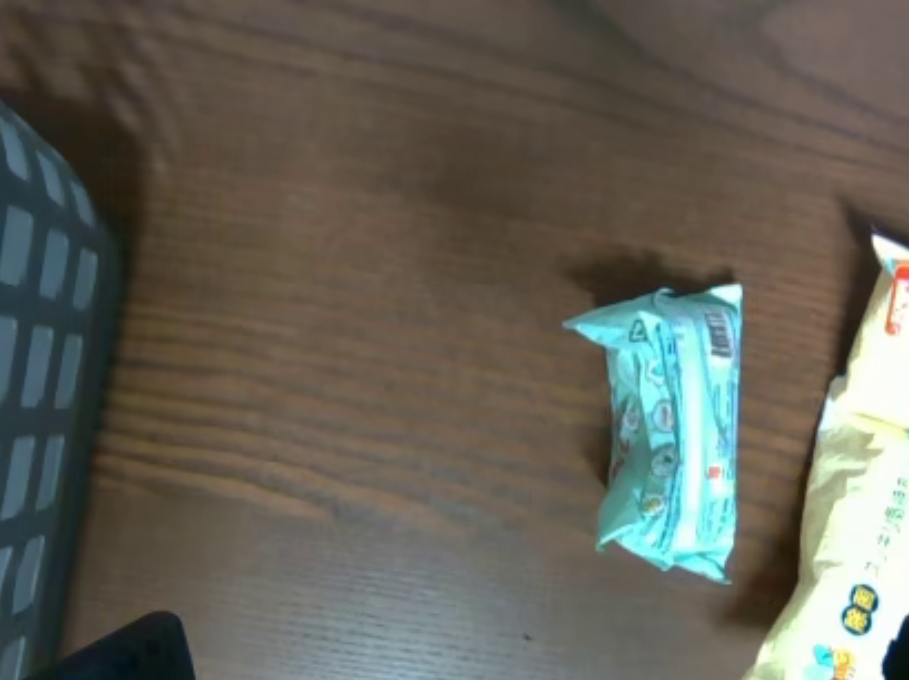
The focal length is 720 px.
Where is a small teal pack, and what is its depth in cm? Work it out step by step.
Pixel: (667, 334)
Opposite edges: (653, 294), (653, 561)
Apparent size = 561 − 294 = 267 px
Physical size ≈ 10.6 cm
Depth = focal length × physical size / apparent size = 720 × 10.6 / 267 = 28.6 cm
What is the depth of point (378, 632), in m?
0.310
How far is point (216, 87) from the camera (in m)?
0.319
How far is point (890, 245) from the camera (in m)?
0.290
